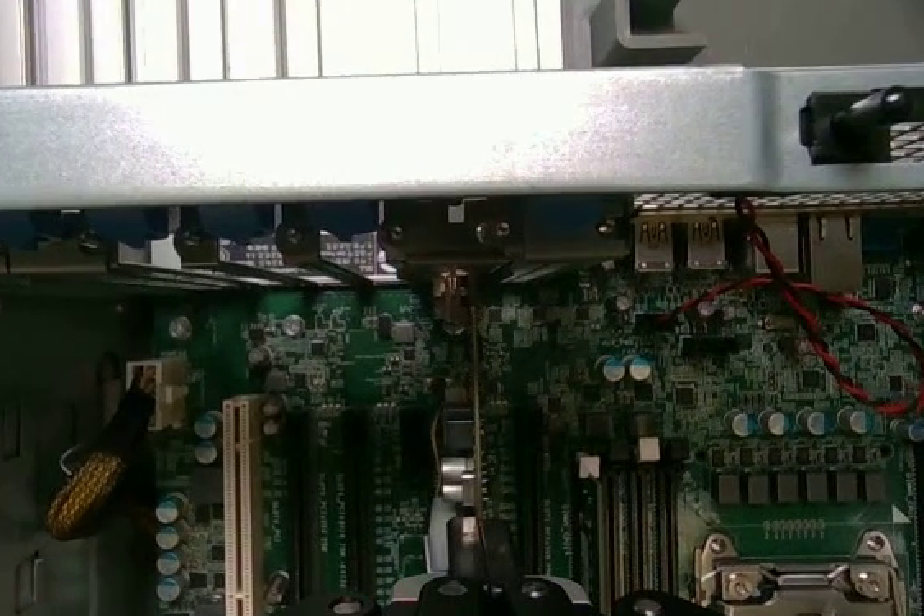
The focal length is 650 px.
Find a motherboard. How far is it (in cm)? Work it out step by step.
Location: (686, 457)
Edges: (153, 442), (916, 480)
Size in pixels = sqrt((916 - 153)^2 + (480 - 442)^2) = 764 px
True size ≈ 27.7 cm
Depth = focal length * true size / size in pixels = 650 * 27.7 / 764 = 23.6 cm
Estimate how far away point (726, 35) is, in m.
0.251
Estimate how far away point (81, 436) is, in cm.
20.3
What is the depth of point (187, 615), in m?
0.232
